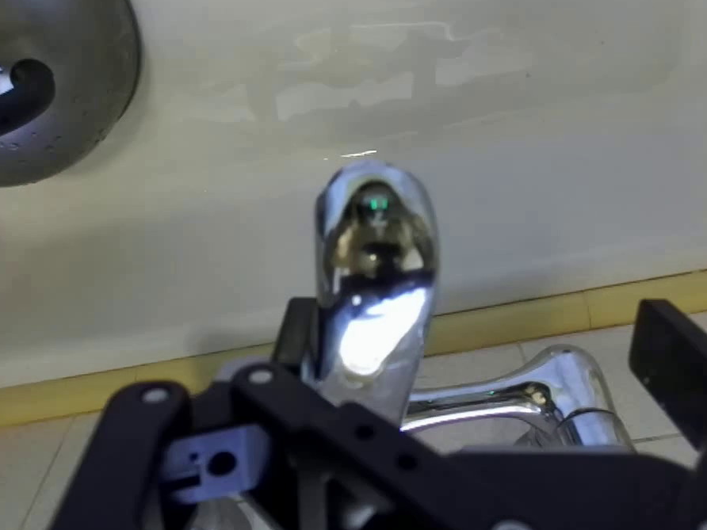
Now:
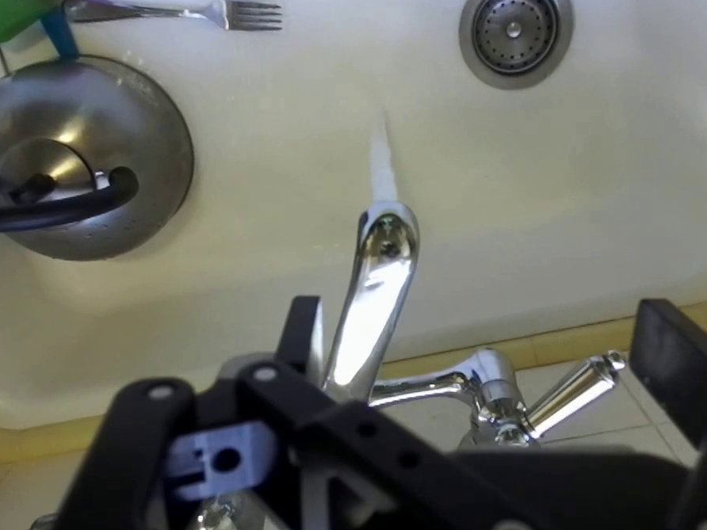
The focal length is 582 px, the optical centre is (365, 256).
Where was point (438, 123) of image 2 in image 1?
[472, 0]
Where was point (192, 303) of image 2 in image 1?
[151, 232]
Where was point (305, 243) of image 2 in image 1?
[292, 158]
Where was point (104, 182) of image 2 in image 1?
[4, 83]
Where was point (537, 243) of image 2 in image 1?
[588, 165]
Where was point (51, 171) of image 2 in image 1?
out of view
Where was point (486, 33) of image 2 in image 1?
out of view
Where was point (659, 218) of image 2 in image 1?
out of view
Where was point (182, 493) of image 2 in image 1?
on the gripper
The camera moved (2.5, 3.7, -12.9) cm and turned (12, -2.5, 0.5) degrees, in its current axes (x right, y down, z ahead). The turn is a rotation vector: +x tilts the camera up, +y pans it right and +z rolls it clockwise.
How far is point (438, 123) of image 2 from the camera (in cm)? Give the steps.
In image 1: (472, 0)
Lens distortion: small
Corrected for the turn = (472, 0) rotated by (-12, 2.5, -0.5) degrees = (489, 133)
Shift in x = 489 − 438 = 51 px
Pixels from centre = 489 − 365 = 124 px
Depth = (focal length × move right − pixels from centre × move ahead) / shift = (582 × 2.5 − 124 × (-12.9)) / 51 = (1455 − (-1599.6)) / 51 = 3054.6 / 51 = 59.9 cm
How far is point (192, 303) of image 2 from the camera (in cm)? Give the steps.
In image 1: (151, 232)
Lens distortion: small
Corrected for the turn = (151, 232) rotated by (-12, 2.5, -0.5) degrees = (177, 356)
Shift in y = 356 − 303 = 53 px
Pixels from centre = 356 − 256 = 100 px
Depth = (focal length × move down − pixels from centre × move ahead) / shift = (582 × 3.7 − 100 × (-12.9)) / 53 = (2153.4 − (-1290)) / 53 = 3443.4 / 53 = 65.0 cm
